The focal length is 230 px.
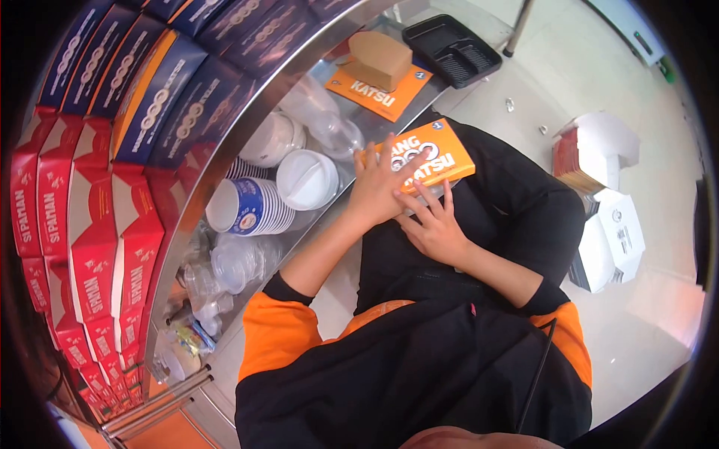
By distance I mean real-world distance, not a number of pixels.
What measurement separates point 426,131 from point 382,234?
0.226 metres

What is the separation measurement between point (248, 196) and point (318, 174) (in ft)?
0.500

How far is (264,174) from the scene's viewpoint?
557 millimetres

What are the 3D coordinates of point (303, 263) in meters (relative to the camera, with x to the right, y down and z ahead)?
(-0.085, 0.047, 0.345)

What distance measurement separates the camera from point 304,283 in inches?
13.62

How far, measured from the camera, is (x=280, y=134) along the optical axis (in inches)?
16.65

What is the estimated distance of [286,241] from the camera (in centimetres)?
67.0

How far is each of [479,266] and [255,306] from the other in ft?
1.175

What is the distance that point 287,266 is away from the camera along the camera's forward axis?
357 mm

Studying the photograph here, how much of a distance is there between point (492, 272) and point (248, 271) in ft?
1.759

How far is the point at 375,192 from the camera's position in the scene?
35.3cm

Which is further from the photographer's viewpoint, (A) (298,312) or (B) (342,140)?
(B) (342,140)

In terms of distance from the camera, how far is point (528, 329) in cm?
22.8

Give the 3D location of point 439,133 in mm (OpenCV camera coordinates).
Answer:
(137, -170, 354)

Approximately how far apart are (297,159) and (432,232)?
1.058 ft

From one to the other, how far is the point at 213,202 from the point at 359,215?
30.6 centimetres

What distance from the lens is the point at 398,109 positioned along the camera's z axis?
0.470m

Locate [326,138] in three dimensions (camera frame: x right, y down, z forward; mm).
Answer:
(-65, -186, 428)

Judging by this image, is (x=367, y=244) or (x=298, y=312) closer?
(x=298, y=312)

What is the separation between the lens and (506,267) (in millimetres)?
321
